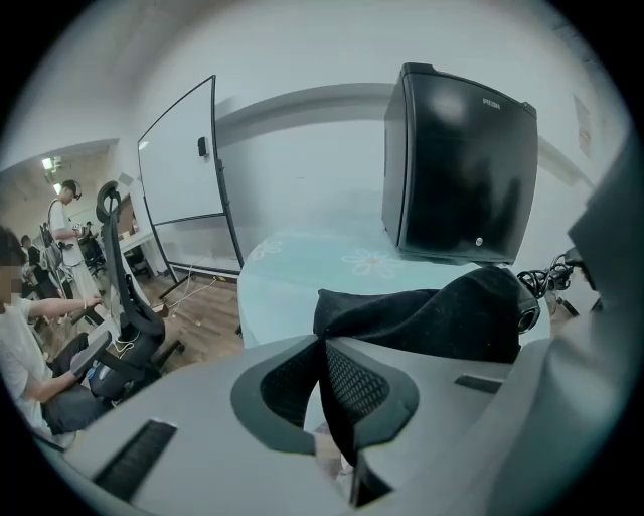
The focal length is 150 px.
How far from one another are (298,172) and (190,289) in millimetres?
1743

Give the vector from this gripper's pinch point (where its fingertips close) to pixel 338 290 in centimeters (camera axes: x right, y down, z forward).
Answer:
(2.5, 1.2, 18.4)

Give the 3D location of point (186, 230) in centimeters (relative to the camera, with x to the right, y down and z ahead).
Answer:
(-150.3, -30.5, 133.9)

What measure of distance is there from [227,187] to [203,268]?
71.6 centimetres

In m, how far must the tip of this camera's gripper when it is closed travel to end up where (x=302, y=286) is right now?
0.21

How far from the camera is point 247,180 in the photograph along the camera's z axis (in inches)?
39.68

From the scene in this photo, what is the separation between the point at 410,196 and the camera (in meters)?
0.30

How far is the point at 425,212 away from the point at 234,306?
1.46 metres

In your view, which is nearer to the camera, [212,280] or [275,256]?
[275,256]

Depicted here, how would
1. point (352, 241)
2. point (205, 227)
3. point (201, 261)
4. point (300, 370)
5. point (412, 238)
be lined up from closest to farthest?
point (300, 370), point (412, 238), point (352, 241), point (205, 227), point (201, 261)

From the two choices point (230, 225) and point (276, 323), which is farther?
point (230, 225)

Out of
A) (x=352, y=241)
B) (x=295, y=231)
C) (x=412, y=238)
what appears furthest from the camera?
(x=295, y=231)

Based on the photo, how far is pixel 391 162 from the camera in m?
0.42

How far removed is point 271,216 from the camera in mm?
1099

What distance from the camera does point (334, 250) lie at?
0.45 metres

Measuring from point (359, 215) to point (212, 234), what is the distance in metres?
1.36

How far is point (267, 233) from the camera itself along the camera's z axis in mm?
1174

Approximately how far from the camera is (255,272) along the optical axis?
14.41 inches

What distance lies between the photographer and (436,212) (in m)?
0.29

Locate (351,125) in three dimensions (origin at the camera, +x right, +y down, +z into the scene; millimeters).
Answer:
(175, -782, 719)

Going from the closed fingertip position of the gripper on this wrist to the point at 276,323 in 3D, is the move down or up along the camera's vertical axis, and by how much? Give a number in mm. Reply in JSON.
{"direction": "down", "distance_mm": 52}

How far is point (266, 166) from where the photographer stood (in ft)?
3.06

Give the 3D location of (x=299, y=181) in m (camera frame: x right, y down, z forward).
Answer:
(-0.151, -0.506, 0.941)

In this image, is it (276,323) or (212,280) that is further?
(212,280)

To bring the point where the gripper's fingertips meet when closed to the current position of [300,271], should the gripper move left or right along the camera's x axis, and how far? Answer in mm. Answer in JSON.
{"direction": "left", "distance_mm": 61}

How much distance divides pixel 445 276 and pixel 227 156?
146.8 cm

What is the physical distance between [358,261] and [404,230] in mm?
138
